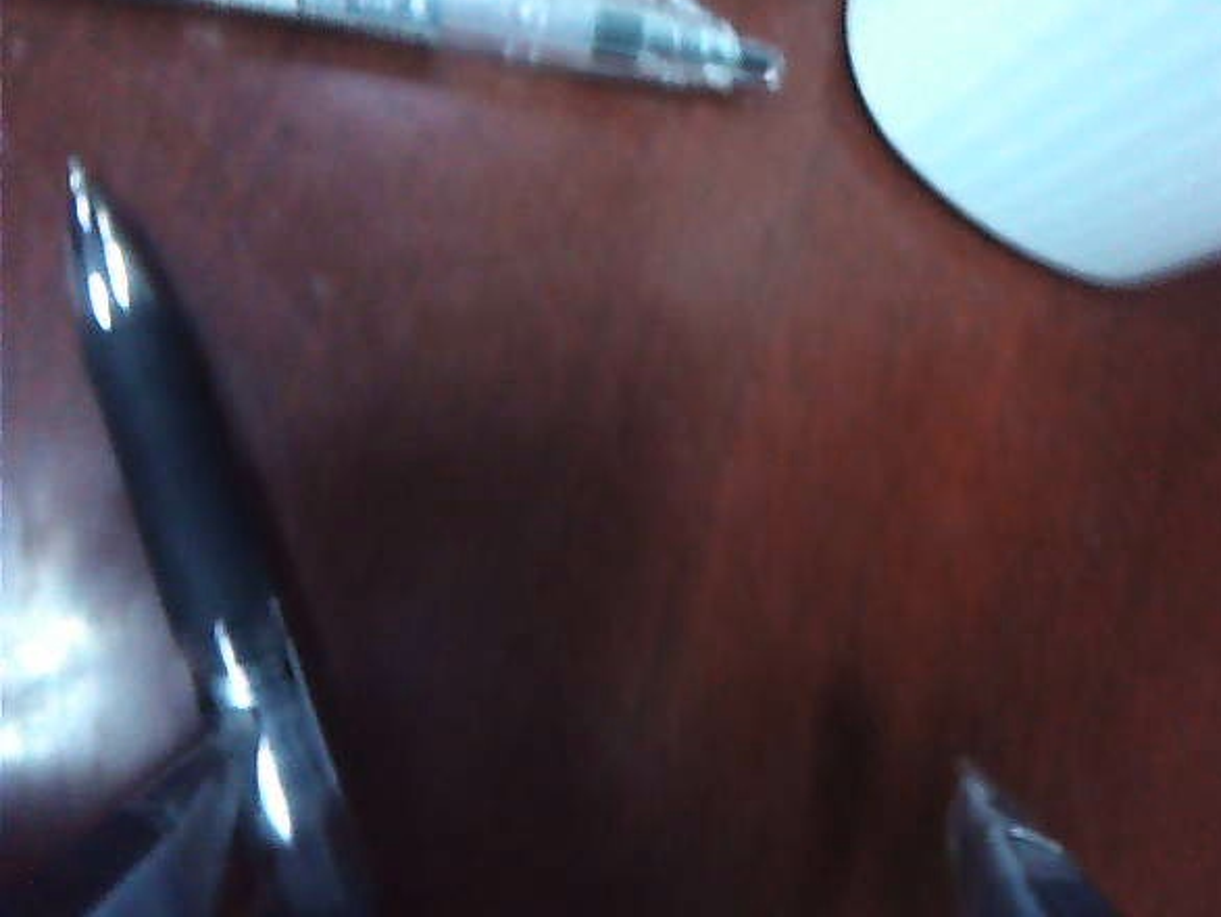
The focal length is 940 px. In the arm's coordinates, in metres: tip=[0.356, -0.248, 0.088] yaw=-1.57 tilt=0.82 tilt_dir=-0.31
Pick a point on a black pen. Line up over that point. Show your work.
Black pen: pixel (201, 526)
Spot straight below the gripper: (523, 761)
Gap right in the image: about -0.042 m
Gap up in the image: about 0.027 m
Image right, in the arm's axes = (cos(yaw), sin(yaw)) = (cos(-1.57), sin(-1.57)) = (0.001, -1.000)
Image up, in the arm's axes = (-sin(yaw), cos(yaw)) = (1.000, 0.001)
Move = gap right * image right + gap up * image up = -0.042 * (0.001, -1.000) + 0.027 * (1.000, 0.001) = (0.027, 0.042) m
Goal = tip + move = (0.356, -0.248) + (0.027, 0.042) = (0.383, -0.206) m
Distance to move = sqrt(0.027^2 + 0.042^2) = 0.050 m
Already lined up (within 0.02 m)? 0.050 >= 0.02, so no
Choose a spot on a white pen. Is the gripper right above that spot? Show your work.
White pen: pixel (576, 19)
Spot straight below the gripper: (523, 761)
Gap right in the image: about -0.003 m
Gap up in the image: about 0.105 m
Image right, in the arm's axes = (cos(yaw), sin(yaw)) = (cos(-1.57), sin(-1.57)) = (0.001, -1.000)
Image up, in the arm's axes = (-sin(yaw), cos(yaw)) = (1.000, 0.001)
Move = gap right * image right + gap up * image up = -0.003 * (0.001, -1.000) + 0.105 * (1.000, 0.001) = (0.105, 0.003) m
Goal = tip + move = (0.356, -0.248) + (0.105, 0.003) = (0.461, -0.245) m
Distance to move = sqrt(0.105^2 + 0.003^2) = 0.105 m
Lined up (within 0.02 m)? 0.105 >= 0.02, so no
